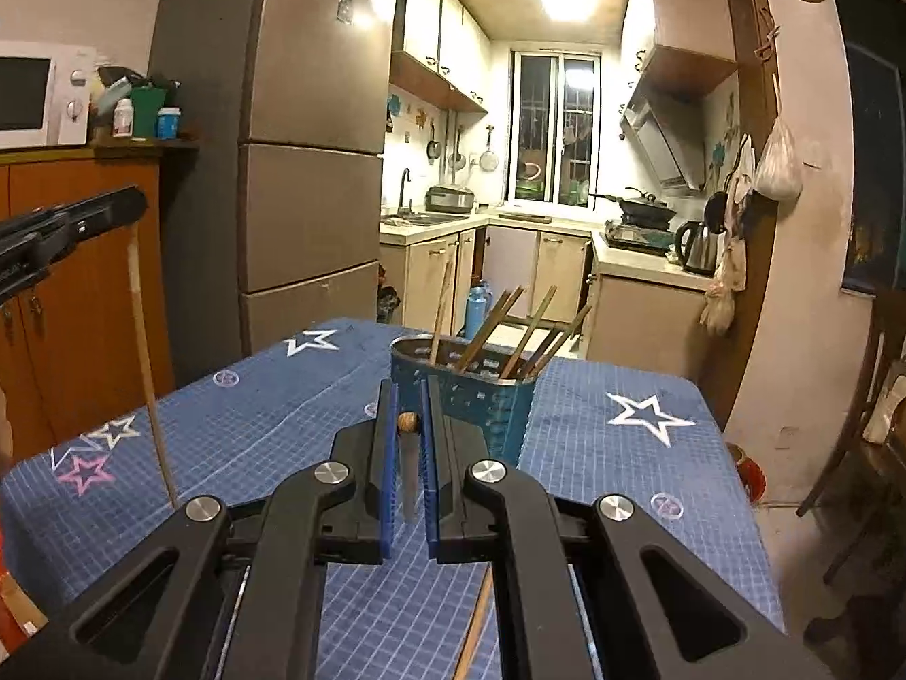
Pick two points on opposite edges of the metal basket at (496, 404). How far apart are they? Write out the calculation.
Real size ≈ 14.6 cm
Edges: (390, 358), (528, 416)
Apparent size = √((528 − 390)² + (416 − 358)²) = 150 px
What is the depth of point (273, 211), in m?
0.946
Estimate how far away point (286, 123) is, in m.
0.921
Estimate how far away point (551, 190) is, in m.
3.334
